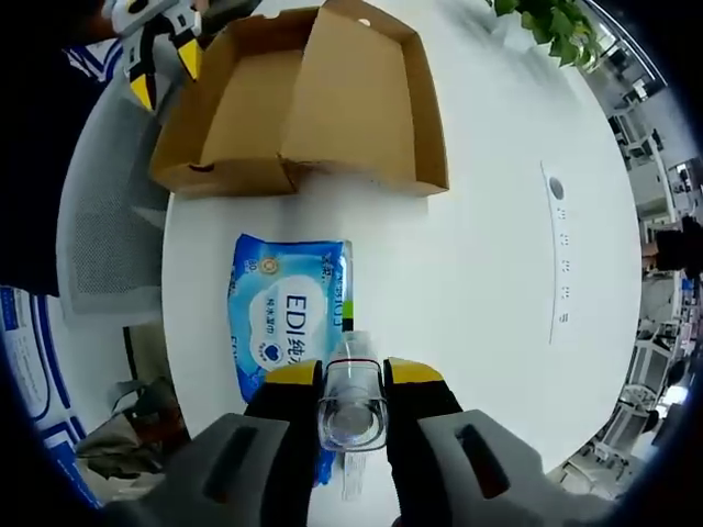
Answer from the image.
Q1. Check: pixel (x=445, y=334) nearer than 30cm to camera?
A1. yes

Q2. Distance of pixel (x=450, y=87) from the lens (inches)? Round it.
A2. 11in

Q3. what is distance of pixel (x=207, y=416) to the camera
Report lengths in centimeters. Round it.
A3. 22cm

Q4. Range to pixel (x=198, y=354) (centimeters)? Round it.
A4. 23cm

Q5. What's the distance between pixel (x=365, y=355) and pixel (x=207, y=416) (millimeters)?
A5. 296mm

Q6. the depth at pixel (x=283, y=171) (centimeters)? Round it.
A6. 19cm

